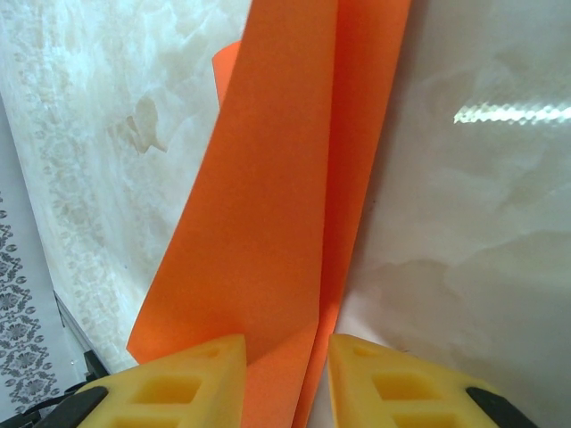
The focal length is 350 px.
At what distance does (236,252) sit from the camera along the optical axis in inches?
3.42

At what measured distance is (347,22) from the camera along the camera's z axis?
0.072 m

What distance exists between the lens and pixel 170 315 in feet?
0.301

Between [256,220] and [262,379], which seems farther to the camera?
[262,379]

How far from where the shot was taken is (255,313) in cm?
9.2

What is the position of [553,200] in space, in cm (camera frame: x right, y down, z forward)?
(4.7, -0.3, 6.1)

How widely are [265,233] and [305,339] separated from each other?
0.036m

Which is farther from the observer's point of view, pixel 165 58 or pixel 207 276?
pixel 165 58

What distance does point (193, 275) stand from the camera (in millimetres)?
88

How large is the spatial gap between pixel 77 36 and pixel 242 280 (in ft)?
0.723

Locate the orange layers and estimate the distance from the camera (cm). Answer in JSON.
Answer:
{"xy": [268, 196], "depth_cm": 8.2}

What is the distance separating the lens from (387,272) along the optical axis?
9.0 centimetres

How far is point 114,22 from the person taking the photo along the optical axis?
174mm

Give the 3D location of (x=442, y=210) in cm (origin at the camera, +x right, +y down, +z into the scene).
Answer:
(3.4, -0.2, 7.6)

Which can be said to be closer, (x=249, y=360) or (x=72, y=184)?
(x=249, y=360)

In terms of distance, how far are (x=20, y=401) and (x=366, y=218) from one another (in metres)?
0.831

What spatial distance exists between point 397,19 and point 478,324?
0.066 metres

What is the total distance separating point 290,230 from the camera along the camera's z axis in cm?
8.5
